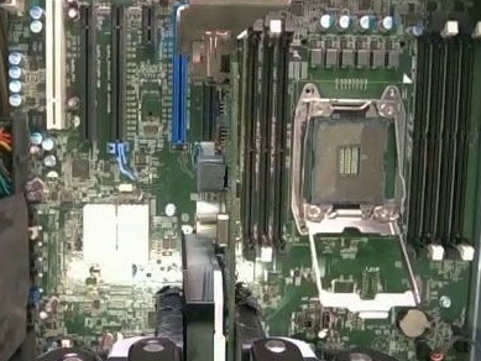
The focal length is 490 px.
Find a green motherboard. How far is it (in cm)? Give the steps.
Pixel: (120, 239)
Edges: (29, 157), (478, 135)
Size in pixels = √((478 − 29)² + (157 − 135)²) = 450 px
Real size ≈ 30.5 cm
Distance from the camera = focal length × real size / size in pixels = 490 × 30.5 / 450 = 33.2 cm
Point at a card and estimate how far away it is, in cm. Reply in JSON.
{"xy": [207, 265], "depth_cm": 14.7}
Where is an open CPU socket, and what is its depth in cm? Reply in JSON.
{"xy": [353, 160], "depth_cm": 33.1}
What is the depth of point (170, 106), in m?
0.329
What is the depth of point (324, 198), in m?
0.331
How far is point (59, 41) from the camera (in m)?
0.315
